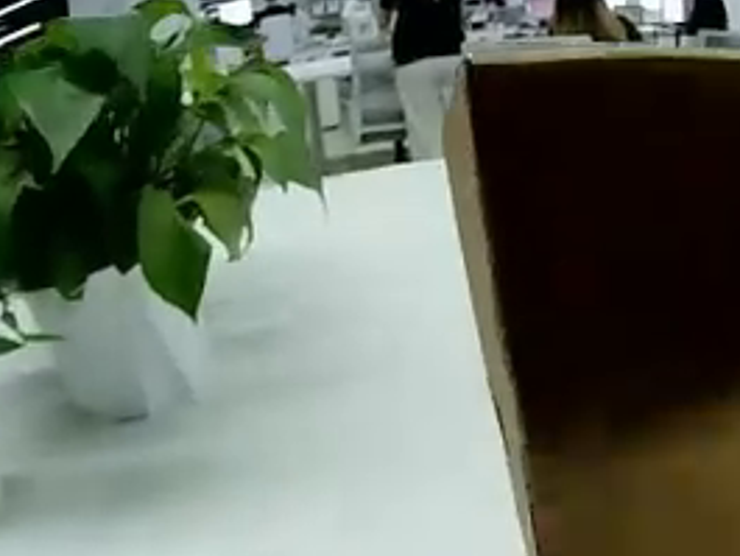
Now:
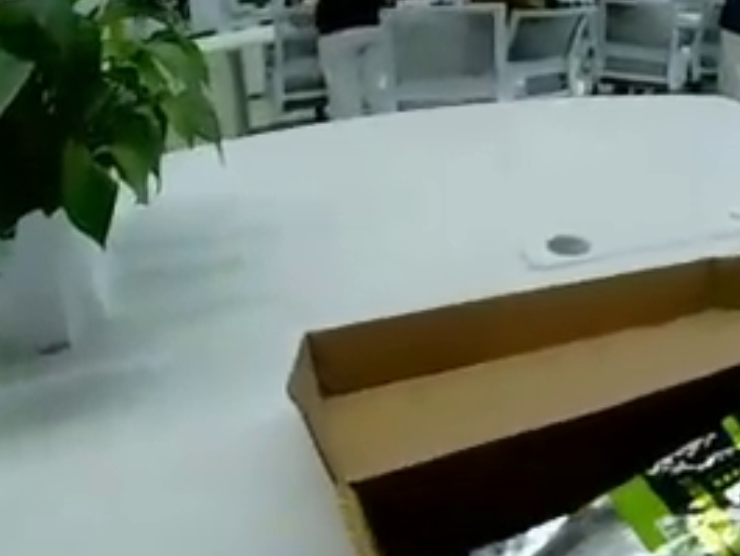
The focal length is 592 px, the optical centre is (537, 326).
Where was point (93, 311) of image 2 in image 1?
[176, 381]
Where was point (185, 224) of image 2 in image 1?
[277, 275]
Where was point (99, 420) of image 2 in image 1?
[189, 514]
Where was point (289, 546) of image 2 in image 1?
out of view
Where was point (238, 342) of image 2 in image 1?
[353, 425]
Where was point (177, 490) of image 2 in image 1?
out of view
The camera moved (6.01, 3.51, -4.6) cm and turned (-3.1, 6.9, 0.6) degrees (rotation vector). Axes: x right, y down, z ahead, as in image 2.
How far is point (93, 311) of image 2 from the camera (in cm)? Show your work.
Match in image 1: (176, 381)
Lens distortion: too large to triangulate
Estimated depth ≈ 40.3 cm
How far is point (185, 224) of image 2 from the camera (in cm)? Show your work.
Match in image 1: (277, 275)
Lens distortion: too large to triangulate
Estimated depth ≈ 58.6 cm
